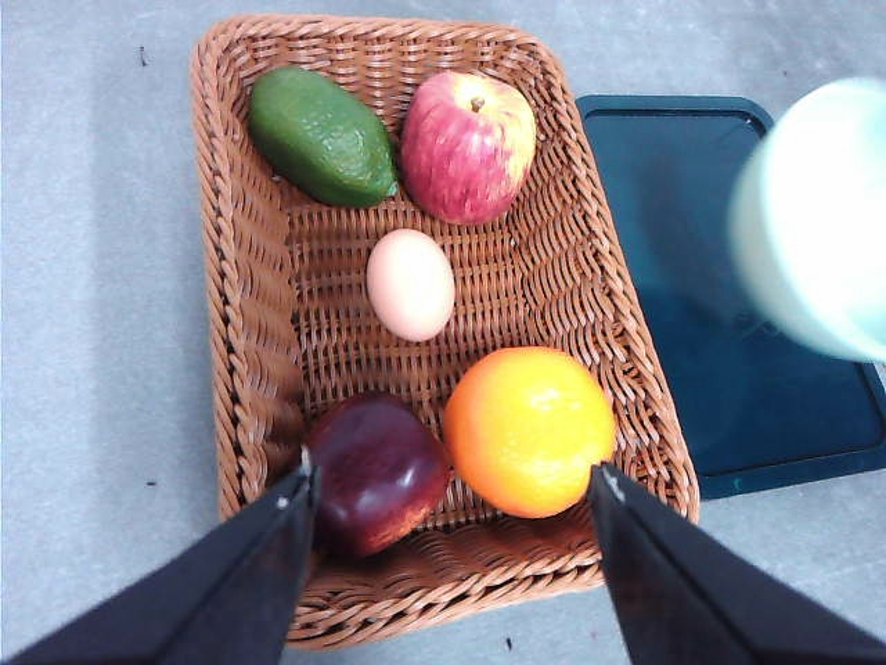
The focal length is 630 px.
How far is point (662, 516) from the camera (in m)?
0.102
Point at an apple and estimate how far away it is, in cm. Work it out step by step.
Pixel: (468, 128)
Edges: (442, 218), (489, 77)
Span in the image = sqrt((489 - 442)^2 + (218 - 77)^2) = 149 px
Real span: about 7.6 cm
Distance from the camera = focal length * real span / span in the image = 630 * 7.6 / 149 = 32.1 cm
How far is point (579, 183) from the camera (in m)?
0.333
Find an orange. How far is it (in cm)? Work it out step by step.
Pixel: (528, 416)
Edges: (481, 495), (576, 360)
Span in the image = sqrt((576 - 481)^2 + (495 - 360)^2) = 165 px
Real span: about 7.4 cm
Distance from the camera = focal length * real span / span in the image = 630 * 7.4 / 165 = 28.3 cm
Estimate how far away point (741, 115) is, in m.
0.462
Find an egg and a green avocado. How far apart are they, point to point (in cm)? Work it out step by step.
Egg: at (410, 283), depth: about 30.1 cm
Green avocado: at (319, 135), depth: about 30.8 cm
Difference in the image plane: about 8.5 cm
Depth difference = 30.8 - 30.1 = 0.7 cm
Total distance = sqrt(difference in the image plane^2 + depth difference^2) = sqrt(8.5^2 + 0.7^2) = 8.5 cm
